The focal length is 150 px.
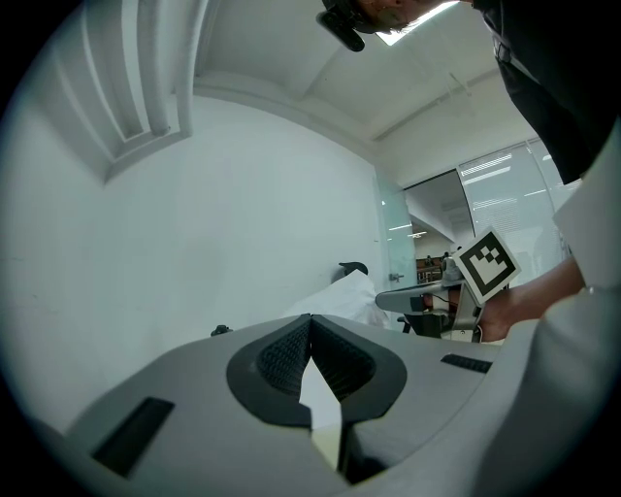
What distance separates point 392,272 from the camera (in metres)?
1.638

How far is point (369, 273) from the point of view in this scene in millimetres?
1447

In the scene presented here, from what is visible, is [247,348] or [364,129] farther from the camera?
[364,129]

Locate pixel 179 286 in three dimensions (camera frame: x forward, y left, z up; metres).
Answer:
(0.643, 0.745, -0.228)

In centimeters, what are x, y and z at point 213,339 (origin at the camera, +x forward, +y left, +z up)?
(6.6, 5.6, -5.3)

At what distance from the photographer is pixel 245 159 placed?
943 millimetres

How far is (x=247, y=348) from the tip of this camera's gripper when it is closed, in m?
0.063

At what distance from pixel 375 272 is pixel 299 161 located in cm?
133.9

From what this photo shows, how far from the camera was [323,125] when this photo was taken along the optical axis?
1.770 meters

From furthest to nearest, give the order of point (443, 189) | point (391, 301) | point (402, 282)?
1. point (443, 189)
2. point (402, 282)
3. point (391, 301)

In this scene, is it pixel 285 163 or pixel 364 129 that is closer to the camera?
pixel 285 163

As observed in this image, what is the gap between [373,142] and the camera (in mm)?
2397

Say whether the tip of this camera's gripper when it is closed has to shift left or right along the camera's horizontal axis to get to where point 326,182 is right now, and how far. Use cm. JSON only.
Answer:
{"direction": "right", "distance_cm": 12.5}

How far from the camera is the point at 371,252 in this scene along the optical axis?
1.511 metres

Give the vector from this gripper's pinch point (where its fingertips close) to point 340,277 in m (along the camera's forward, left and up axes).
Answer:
(1.134, -0.231, -0.214)

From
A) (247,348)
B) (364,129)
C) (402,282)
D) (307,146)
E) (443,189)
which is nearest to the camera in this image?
(247,348)

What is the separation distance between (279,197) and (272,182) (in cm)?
12.9

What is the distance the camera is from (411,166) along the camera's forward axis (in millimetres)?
2108

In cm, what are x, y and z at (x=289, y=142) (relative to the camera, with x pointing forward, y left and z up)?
(118.1, 21.2, 96.6)

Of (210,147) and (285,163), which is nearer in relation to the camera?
(210,147)

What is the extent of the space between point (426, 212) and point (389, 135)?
7.258 ft

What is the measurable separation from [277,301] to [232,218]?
2.023 feet

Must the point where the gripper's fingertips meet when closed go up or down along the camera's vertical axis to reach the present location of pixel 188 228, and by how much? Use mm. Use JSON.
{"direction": "up", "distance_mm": 159}

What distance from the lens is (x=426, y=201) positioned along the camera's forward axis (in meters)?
3.203

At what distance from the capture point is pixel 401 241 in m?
1.852

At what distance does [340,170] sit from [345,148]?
462 millimetres

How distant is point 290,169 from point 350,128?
1801mm
